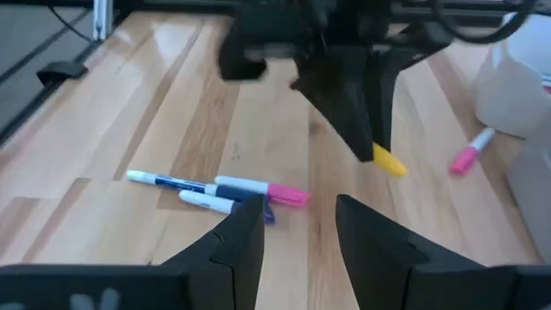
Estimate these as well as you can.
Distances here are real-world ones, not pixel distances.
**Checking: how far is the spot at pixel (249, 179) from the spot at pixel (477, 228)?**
0.199 m

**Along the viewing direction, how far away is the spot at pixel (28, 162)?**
0.284 m

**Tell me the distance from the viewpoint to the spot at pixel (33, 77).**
0.384 m

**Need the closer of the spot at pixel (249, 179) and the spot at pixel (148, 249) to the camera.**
the spot at pixel (148, 249)

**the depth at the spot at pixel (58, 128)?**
0.317 m

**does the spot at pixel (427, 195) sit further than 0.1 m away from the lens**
yes

